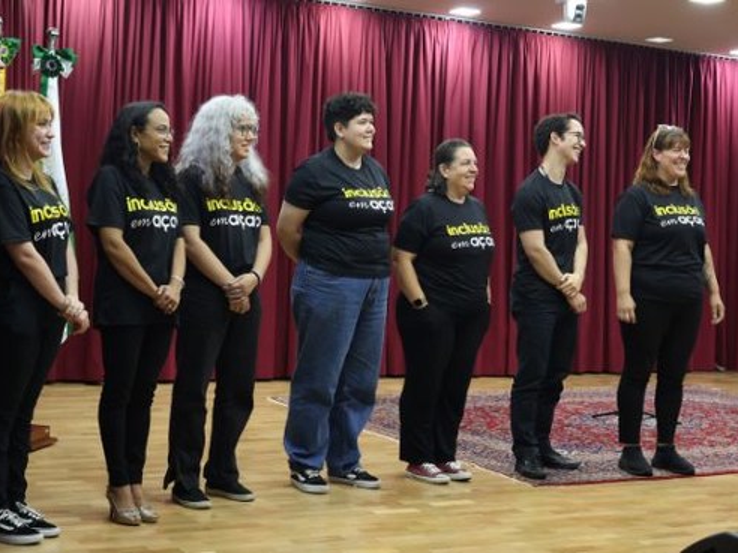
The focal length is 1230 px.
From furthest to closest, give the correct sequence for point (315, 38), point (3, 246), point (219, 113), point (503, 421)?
point (315, 38), point (503, 421), point (219, 113), point (3, 246)

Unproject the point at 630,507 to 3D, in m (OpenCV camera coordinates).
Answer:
(0.94, 0.83, 4.46)

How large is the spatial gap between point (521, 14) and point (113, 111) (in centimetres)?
291

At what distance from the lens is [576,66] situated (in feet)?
30.8

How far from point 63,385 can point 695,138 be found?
5.49 m

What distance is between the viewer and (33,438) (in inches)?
207

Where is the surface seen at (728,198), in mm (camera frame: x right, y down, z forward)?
(2936, -638, 10145)

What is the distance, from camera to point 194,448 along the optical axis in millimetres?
4113

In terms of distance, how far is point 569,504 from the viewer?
14.7 ft

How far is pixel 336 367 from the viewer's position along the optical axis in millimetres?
4440

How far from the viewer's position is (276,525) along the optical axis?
13.0ft

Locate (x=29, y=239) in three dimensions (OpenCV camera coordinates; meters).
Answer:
(-0.96, -0.11, 3.44)

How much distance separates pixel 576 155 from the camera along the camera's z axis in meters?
5.05

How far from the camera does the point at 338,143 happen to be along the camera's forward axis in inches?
177

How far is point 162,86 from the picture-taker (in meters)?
7.82

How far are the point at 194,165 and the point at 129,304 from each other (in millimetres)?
587

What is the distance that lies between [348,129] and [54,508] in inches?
65.8

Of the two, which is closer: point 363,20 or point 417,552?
point 417,552

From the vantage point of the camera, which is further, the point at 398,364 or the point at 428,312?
the point at 398,364

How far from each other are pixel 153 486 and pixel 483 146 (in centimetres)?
509

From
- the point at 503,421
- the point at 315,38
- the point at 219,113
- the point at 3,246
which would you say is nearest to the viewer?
the point at 3,246

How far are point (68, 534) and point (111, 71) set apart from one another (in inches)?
175

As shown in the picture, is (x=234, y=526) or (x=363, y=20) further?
(x=363, y=20)
